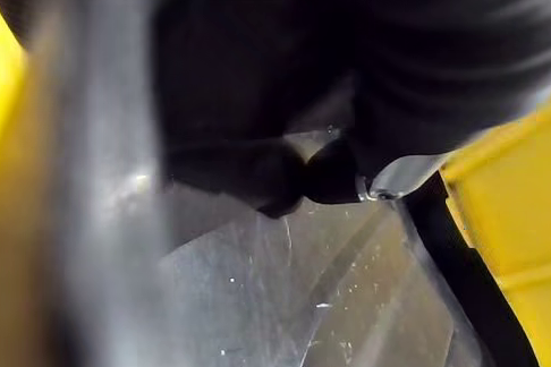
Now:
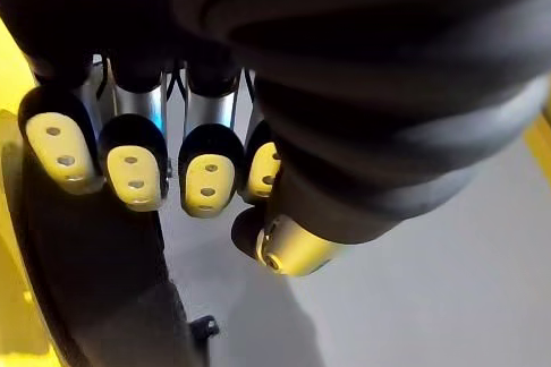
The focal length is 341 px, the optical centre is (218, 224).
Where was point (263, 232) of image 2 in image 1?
on the gripper
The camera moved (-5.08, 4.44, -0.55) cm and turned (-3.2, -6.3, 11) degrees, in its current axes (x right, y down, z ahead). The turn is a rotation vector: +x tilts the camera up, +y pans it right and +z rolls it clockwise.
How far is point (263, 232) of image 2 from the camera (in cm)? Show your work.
In image 1: it moves with the camera, so can't triangulate
Depth by eye ≈ 9.9 cm
